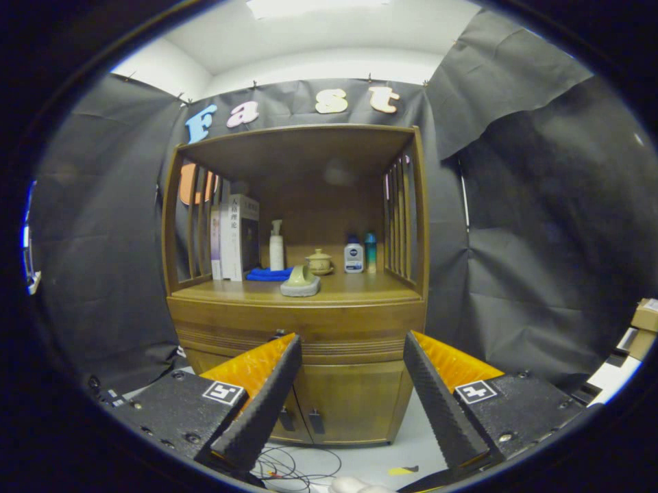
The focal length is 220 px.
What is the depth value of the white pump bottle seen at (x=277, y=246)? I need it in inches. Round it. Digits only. 27
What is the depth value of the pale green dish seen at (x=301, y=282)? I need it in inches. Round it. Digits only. 17
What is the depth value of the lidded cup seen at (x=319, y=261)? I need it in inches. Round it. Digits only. 26
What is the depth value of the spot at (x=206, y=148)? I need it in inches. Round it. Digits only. 17
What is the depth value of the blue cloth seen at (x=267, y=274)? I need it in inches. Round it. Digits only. 23
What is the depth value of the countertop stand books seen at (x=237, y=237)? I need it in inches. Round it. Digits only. 23
